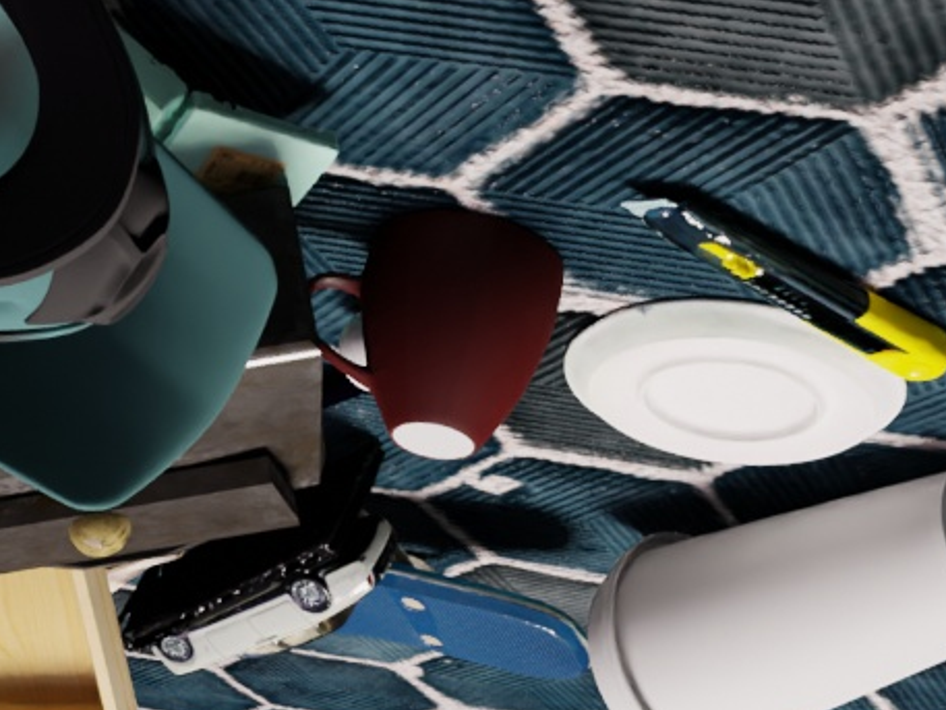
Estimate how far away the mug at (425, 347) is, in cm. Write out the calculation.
Opposite edges: (438, 207), (438, 460)
Actual size across the line of sight ≈ 10.9 cm
Size in the image = 460 - 207 = 253 px
Focal length ≈ 1900 px
Depth = focal length · actual size / size in the image = 1900 · 10.9 / 253 = 81.9 cm
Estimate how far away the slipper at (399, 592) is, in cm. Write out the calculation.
Opposite edges: (158, 642), (586, 648)
Actual size across the line of sight ≈ 25.8 cm
Size in the image = √((586 - 158)² + (648 - 642)²) = 428 px
Depth = focal length · actual size / size in the image = 1900 · 25.8 / 428 = 114.5 cm
